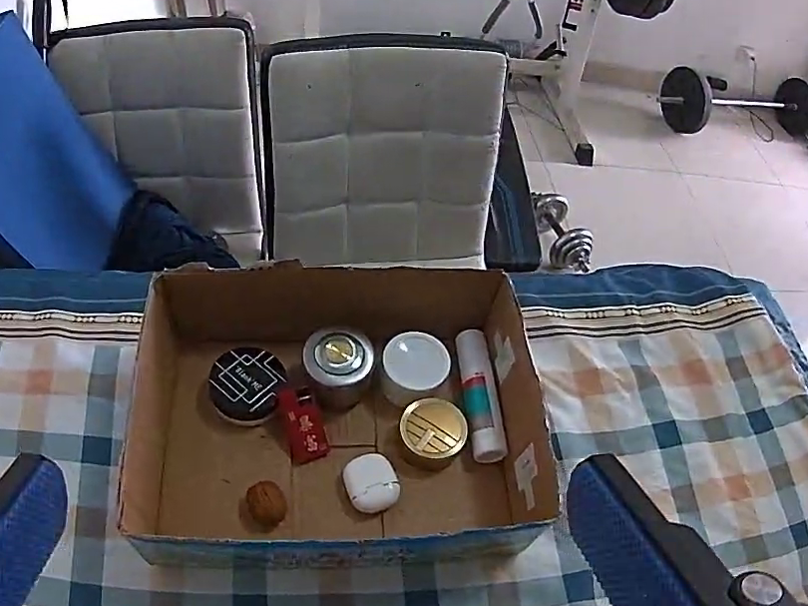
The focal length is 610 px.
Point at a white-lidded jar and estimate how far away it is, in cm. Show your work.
Pixel: (417, 364)
Opposite edges: (378, 378), (448, 353)
Size in pixels = √((448 - 378)² + (378 - 353)²) = 74 px
Real size ≈ 7.3 cm
Depth = focal length · real size / size in pixels = 610 · 7.3 / 74 = 60.2 cm
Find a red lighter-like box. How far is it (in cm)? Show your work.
Pixel: (302, 436)
Opposite edges: (290, 388), (314, 462)
Size in pixels = √((314 - 290)² + (462 - 388)²) = 78 px
Real size ≈ 7.2 cm
Depth = focal length · real size / size in pixels = 610 · 7.2 / 78 = 56.3 cm
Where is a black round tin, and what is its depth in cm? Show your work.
Pixel: (247, 384)
Opposite edges: (211, 369), (276, 398)
Size in pixels = √((276 - 211)² + (398 - 369)²) = 71 px
Real size ≈ 6.8 cm
Depth = focal length · real size / size in pixels = 610 · 6.8 / 71 = 58.4 cm
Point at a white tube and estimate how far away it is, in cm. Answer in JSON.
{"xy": [480, 406], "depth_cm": 55.1}
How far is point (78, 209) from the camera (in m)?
0.945
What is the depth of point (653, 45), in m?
2.205
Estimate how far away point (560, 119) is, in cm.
214.8
